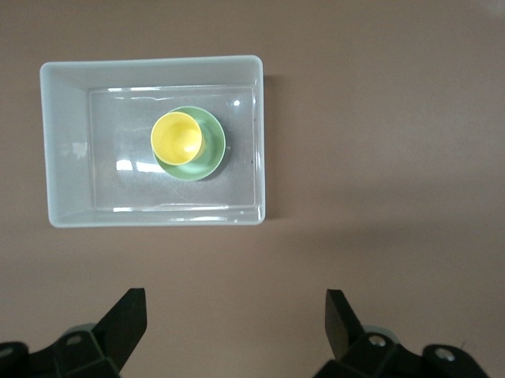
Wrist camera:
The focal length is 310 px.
If the end effector should aim straight at the cup, what in-plane move is needed (inches)?
4.4 inches left / 4.4 inches up
